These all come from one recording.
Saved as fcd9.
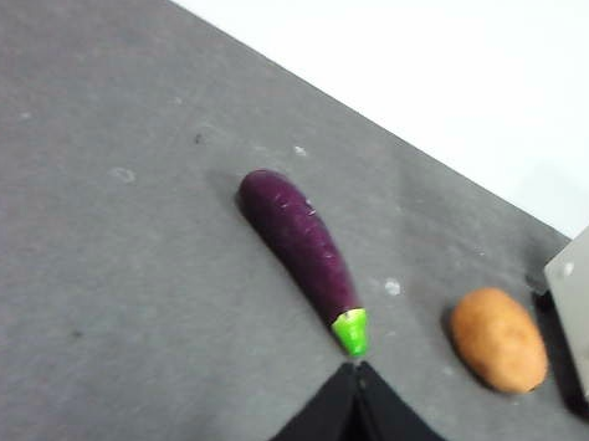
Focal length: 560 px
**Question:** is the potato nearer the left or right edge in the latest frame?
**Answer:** right

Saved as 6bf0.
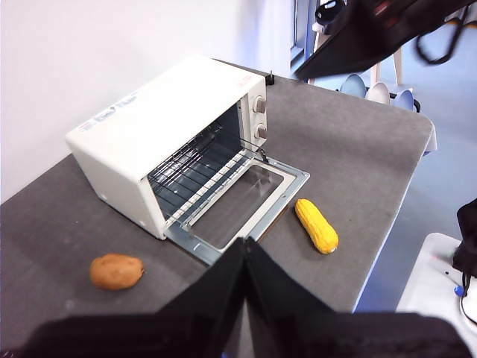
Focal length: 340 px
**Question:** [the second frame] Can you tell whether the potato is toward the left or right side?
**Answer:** left

